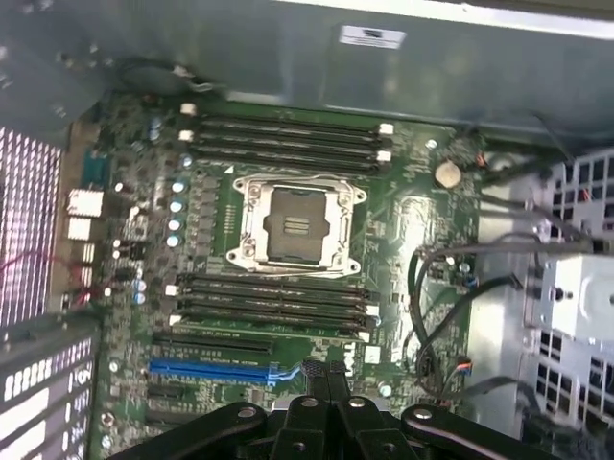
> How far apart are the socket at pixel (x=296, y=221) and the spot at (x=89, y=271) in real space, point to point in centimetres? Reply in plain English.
I get 15.8cm.
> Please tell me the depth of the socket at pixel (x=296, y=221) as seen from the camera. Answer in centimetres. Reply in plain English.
I'd estimate 29.4cm.
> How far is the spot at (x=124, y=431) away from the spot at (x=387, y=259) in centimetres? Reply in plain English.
Estimated: 24.6cm.
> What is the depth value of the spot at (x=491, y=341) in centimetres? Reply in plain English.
31.4cm.
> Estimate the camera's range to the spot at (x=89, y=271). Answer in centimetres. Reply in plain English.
27.7cm from the camera.
